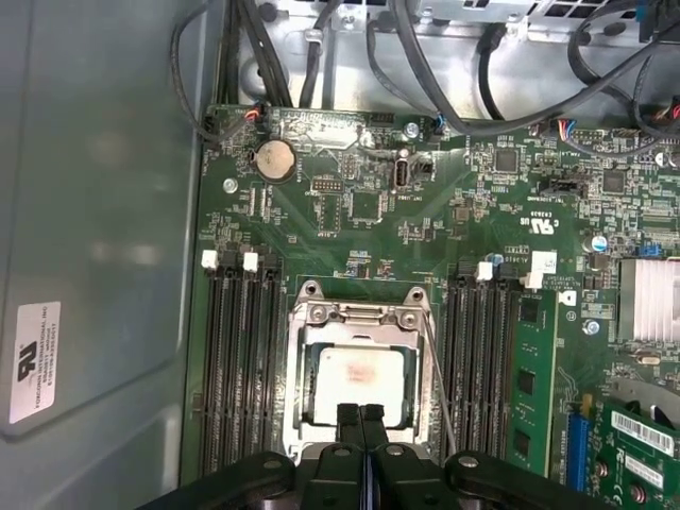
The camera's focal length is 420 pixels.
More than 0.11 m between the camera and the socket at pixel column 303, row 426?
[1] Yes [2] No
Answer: 1
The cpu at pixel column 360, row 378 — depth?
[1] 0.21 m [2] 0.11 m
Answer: 1
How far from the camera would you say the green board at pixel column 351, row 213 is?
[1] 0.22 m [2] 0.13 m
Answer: 1
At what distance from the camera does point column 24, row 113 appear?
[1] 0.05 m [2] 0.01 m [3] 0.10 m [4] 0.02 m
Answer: 3
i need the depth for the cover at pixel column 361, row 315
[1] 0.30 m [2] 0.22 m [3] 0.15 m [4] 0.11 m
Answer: 2
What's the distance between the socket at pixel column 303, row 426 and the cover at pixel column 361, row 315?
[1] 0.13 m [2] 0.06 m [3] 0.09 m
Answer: 2
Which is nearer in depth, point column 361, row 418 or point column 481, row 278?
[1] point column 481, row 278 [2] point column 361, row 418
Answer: 2
